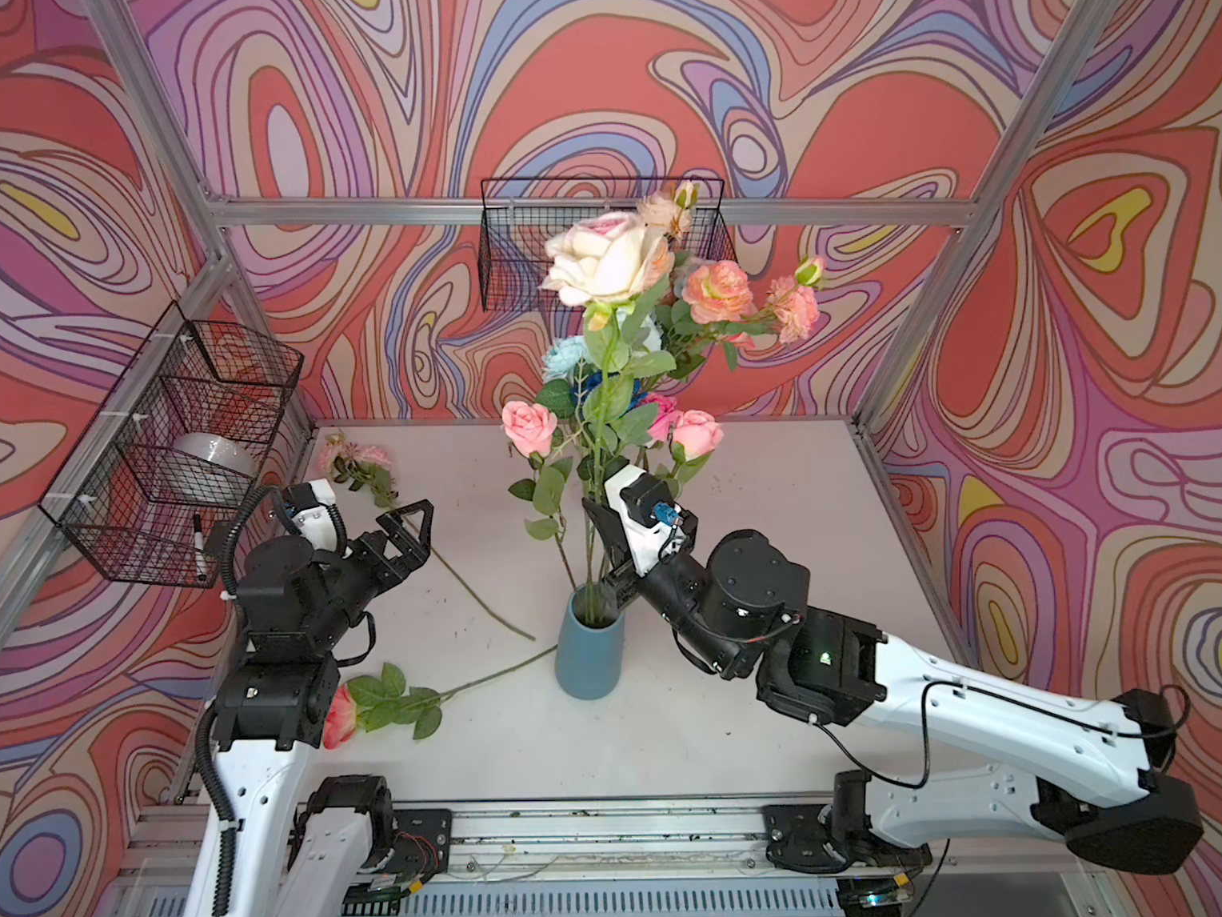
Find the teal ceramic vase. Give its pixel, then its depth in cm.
(588, 666), 89.1 cm
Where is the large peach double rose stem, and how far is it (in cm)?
(719, 302), 66.7 cm
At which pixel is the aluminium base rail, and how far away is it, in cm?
(652, 866), 73.8 cm
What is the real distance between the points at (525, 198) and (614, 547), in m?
0.665
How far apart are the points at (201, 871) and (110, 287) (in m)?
0.684
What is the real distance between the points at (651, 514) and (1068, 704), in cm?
33.2
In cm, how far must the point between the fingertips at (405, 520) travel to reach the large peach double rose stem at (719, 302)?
44.5
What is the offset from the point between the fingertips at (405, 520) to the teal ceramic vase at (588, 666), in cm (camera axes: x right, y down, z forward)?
22.7, 23.5, 18.8
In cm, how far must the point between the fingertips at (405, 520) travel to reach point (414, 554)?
10.5
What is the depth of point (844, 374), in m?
1.221
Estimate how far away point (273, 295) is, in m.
1.043
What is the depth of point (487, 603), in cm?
97.3
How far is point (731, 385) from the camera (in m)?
1.243
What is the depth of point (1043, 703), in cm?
42.7
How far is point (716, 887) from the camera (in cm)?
72.0
